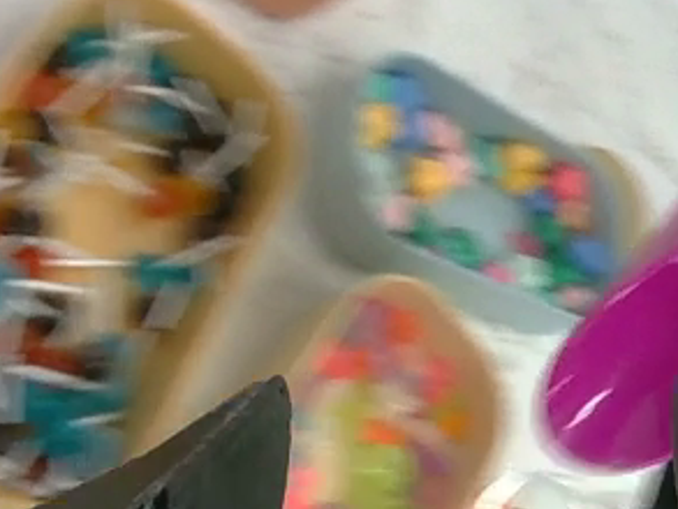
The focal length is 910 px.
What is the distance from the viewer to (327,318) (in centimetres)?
37.4

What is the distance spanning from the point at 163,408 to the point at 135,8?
0.492ft

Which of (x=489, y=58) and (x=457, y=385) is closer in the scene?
(x=457, y=385)

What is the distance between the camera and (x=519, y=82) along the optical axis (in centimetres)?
55.2

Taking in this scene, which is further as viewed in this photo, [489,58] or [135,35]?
[489,58]

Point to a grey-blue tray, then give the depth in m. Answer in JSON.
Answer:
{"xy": [329, 214], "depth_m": 0.414}

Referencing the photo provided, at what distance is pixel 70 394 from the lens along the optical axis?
31.7 centimetres

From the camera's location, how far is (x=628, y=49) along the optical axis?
644 millimetres

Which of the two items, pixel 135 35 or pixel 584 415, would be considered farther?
pixel 135 35

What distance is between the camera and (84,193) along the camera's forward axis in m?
0.355

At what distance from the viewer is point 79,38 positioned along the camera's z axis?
36.1cm

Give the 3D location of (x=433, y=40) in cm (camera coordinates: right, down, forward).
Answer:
(5.4, -12.1, 51.4)

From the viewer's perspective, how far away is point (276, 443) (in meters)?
0.142

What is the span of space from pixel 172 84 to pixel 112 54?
0.088ft

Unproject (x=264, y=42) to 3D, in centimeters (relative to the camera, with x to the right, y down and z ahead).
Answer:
(-3.3, -9.9, 43.8)

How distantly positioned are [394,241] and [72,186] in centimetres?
13.0

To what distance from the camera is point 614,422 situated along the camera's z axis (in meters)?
0.219

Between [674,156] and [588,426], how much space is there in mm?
482
